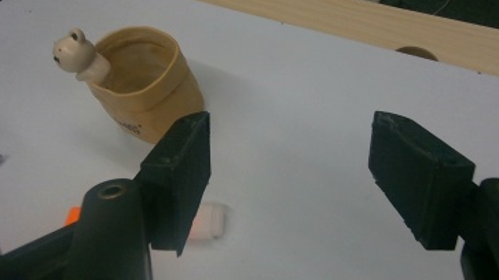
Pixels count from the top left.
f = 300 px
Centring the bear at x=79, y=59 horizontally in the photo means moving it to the right.
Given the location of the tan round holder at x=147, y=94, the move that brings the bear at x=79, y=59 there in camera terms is 45 mm right, 23 mm down and 4 mm forward.
